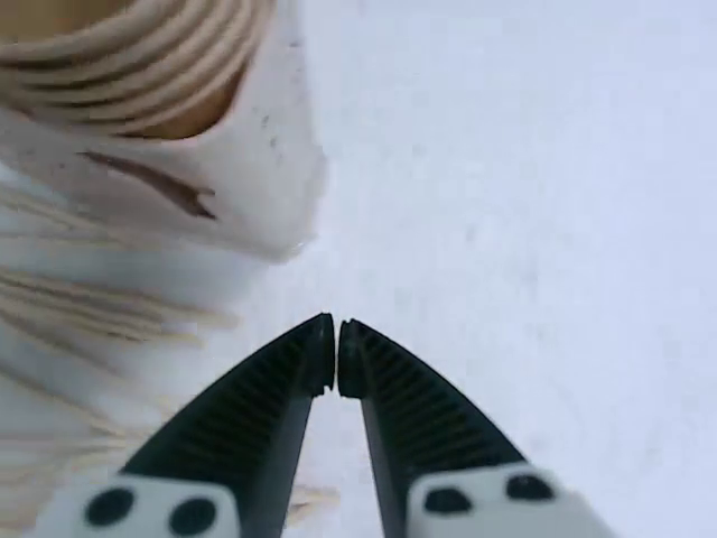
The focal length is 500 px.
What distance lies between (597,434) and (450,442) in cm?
21.3

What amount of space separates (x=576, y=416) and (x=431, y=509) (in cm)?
22.3

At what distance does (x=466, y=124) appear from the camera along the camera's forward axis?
0.301 metres

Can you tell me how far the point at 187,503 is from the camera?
0.242ft

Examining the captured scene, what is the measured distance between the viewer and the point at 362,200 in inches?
11.57

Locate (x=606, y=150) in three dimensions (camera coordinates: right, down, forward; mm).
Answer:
(138, -69, 295)

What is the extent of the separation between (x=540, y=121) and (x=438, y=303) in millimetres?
125

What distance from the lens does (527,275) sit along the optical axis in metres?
0.283

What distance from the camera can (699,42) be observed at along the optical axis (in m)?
0.308

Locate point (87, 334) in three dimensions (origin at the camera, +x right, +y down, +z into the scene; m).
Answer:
(-0.158, 0.037, 0.285)

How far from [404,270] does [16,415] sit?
22.8 cm

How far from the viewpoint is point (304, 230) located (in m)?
0.286

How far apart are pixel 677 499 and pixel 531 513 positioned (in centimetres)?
24.8

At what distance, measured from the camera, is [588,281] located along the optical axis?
0.282 metres

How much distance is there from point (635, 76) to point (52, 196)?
0.356 metres

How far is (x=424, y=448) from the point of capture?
0.090 meters

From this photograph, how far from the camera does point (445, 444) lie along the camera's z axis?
3.56 inches

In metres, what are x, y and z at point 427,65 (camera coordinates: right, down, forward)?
(0.035, -0.124, 0.308)
